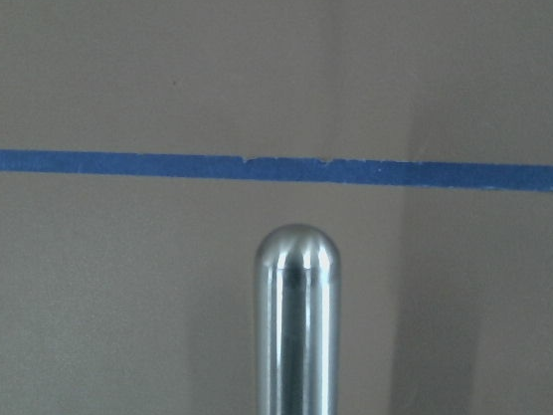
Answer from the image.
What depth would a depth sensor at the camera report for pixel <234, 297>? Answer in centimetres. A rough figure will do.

21

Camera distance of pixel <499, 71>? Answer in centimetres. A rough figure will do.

17

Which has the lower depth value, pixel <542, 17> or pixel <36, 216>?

pixel <542, 17>

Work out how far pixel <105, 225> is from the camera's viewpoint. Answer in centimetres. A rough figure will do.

21

